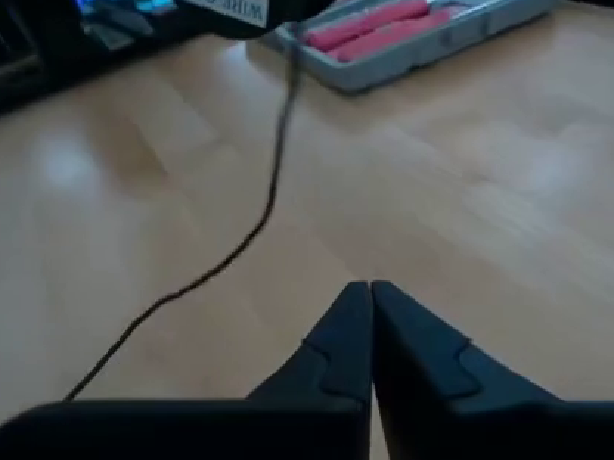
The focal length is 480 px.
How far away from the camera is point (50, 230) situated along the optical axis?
0.293 meters

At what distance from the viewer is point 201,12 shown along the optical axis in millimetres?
164

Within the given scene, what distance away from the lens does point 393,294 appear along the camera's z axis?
96 mm

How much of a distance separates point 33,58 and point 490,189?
53.0cm

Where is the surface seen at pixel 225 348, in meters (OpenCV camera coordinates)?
(-0.033, 0.048, 0.197)

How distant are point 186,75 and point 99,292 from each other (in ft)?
0.846

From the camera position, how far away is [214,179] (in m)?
0.294

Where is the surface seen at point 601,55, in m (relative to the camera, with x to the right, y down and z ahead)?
(0.192, -0.114, 0.301)

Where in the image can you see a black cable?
[269,195]

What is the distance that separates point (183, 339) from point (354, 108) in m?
0.193

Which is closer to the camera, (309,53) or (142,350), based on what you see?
(142,350)

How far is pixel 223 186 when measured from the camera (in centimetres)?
28.6

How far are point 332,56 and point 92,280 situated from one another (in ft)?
0.713

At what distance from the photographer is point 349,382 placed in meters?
0.062

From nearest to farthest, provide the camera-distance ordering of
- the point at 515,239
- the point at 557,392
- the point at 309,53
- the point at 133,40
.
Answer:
the point at 557,392, the point at 515,239, the point at 309,53, the point at 133,40

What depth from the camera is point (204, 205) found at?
276 mm

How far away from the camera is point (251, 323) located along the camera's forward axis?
0.202m

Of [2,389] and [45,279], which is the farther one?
[45,279]
